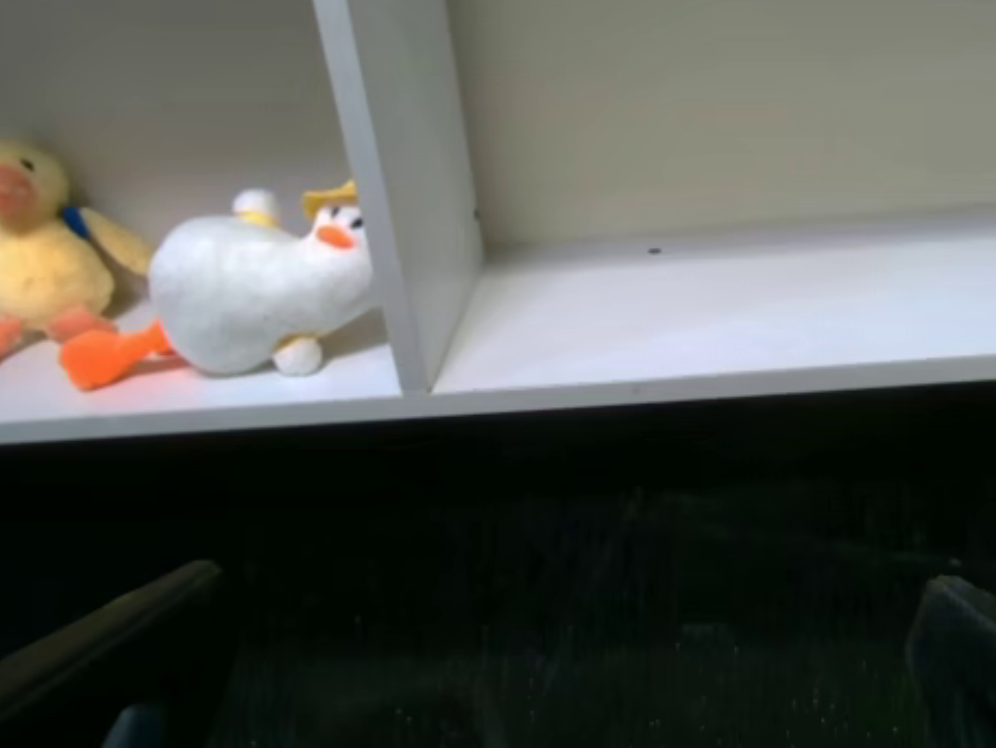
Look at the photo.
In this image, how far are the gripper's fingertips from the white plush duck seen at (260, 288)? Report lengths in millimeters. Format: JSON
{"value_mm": 279}
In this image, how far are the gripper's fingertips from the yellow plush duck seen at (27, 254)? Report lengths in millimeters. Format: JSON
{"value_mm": 442}
